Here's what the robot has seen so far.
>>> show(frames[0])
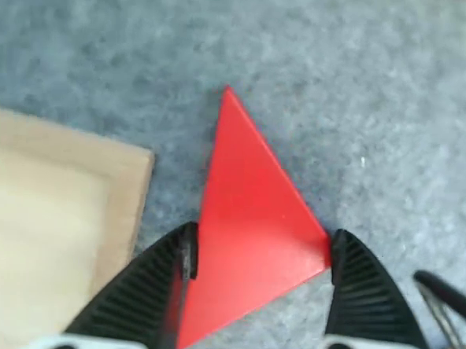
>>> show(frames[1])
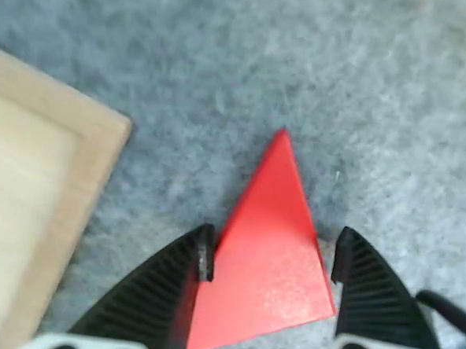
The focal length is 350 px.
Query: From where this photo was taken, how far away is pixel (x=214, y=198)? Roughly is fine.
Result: 122 millimetres
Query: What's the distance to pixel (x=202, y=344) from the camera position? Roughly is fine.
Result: 126 millimetres
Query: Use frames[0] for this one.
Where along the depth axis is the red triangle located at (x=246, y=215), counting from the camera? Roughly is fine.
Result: 114 millimetres
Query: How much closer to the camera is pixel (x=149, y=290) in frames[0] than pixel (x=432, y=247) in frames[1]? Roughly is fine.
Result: 36 millimetres
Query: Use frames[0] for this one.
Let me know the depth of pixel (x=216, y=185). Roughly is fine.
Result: 113 millimetres
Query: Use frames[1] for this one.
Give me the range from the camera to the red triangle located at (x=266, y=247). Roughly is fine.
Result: 116 millimetres
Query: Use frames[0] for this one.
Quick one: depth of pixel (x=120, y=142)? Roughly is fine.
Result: 116 millimetres
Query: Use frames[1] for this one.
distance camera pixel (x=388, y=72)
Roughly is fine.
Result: 110 millimetres
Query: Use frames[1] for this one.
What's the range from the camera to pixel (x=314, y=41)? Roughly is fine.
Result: 107 millimetres
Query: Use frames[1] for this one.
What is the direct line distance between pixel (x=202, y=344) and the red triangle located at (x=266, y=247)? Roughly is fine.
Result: 43 millimetres
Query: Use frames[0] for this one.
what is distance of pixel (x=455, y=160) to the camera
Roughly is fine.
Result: 115 millimetres
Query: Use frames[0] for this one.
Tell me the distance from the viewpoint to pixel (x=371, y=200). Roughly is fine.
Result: 120 millimetres
